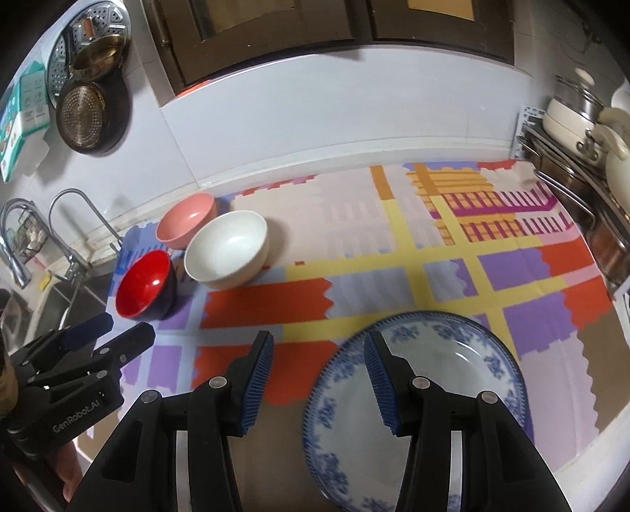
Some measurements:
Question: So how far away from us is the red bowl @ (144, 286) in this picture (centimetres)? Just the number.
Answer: 32.0

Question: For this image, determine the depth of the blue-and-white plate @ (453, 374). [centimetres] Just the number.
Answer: 19.4

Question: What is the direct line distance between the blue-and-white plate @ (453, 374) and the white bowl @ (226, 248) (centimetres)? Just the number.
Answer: 34.7

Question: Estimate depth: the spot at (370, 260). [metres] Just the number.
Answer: 0.311

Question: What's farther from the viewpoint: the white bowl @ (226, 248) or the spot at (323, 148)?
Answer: spot at (323, 148)

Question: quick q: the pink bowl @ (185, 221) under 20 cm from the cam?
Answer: no

